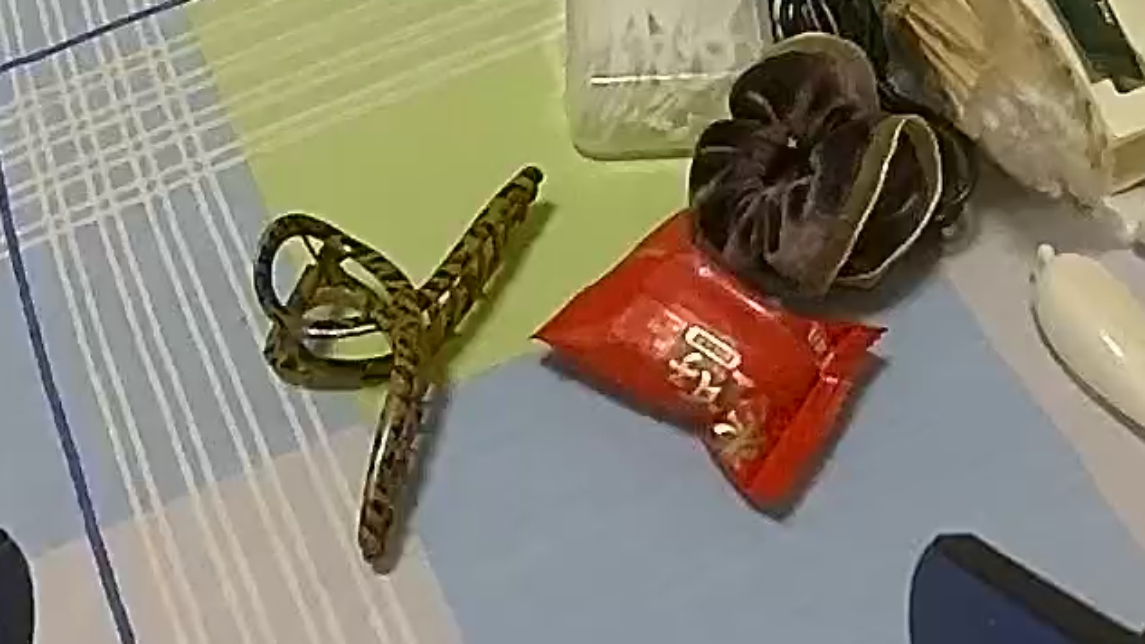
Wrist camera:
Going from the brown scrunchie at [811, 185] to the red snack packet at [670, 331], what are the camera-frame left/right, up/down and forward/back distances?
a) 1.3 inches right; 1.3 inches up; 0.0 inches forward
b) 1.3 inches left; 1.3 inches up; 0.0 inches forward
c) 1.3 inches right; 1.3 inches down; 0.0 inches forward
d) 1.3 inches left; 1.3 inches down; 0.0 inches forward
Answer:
d
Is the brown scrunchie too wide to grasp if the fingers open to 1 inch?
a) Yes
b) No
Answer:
a
